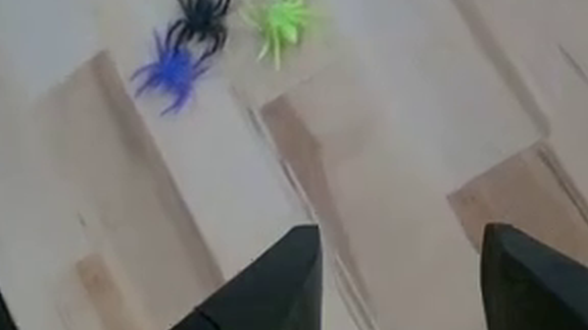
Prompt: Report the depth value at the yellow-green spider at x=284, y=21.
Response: 10 inches

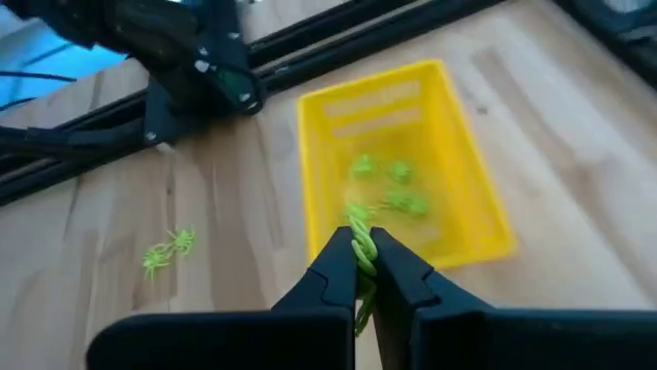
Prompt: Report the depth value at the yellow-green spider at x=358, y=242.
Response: 4 inches

